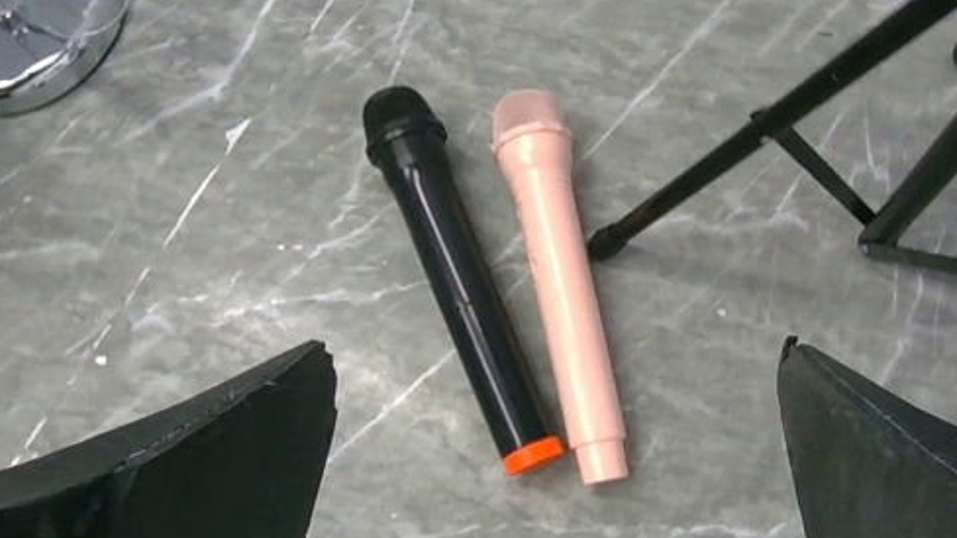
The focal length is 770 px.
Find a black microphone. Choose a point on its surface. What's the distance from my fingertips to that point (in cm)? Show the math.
Where the fingertips would meet: at (555, 360), depth ≈ 14.9 cm
Black microphone: at (404, 132), depth ≈ 45.3 cm
Forward = object depth - fingertip depth = 45.3 - 14.9 = 30.4 cm
Right of the fingertips ≈ -9.9 cm
Down from the fingertips ≈ -9.6 cm
Distance = √(forward² + right² + down²) = √(30.4² + (-9.9)² + (-9.6)²) = 33.4 cm
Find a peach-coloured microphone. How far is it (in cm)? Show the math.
Position in the image: (532, 132)
Edges: (523, 90), (594, 482)
Apparent size = √((594 - 523)² + (482 - 90)²) = 398 px
Real size ≈ 23.0 cm
Depth = focal length × real size / apparent size = 770 × 23.0 / 398 = 44.5 cm
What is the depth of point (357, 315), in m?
0.46
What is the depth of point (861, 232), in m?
0.46
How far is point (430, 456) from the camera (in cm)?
43.2
